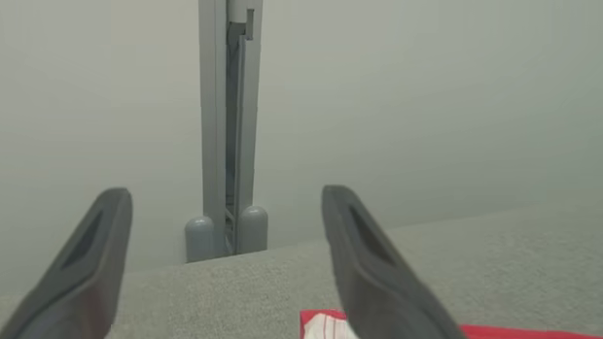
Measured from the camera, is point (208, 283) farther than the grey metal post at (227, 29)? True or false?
False
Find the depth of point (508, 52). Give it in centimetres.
About 69.9 cm.
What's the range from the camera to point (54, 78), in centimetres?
49.0 cm or so.
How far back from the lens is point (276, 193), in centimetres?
68.1 cm, roughly.
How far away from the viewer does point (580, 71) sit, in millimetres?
I'd say 756 mm.
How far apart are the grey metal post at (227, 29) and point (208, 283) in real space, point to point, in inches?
About 13.1 in.
